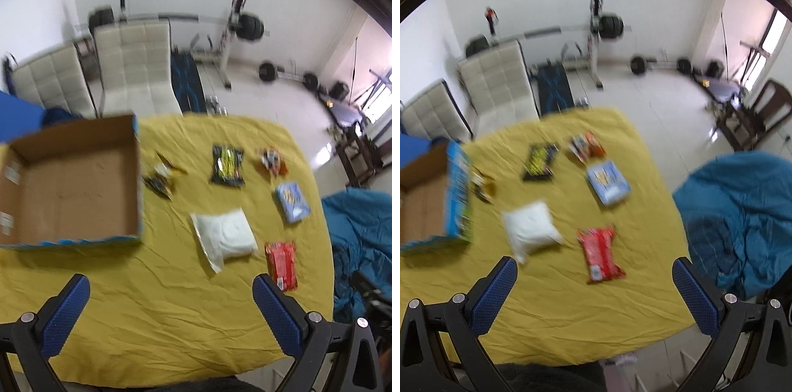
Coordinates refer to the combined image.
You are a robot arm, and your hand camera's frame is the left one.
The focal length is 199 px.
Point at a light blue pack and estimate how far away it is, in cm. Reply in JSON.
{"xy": [293, 204], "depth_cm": 41.8}
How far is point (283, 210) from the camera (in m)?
0.44
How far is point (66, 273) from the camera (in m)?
0.38
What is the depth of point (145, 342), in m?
0.35
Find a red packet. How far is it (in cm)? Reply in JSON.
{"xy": [282, 265], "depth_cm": 38.4}
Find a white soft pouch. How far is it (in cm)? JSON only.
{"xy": [225, 237], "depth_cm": 37.0}
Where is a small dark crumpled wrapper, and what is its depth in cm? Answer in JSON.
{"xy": [161, 178], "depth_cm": 41.1}
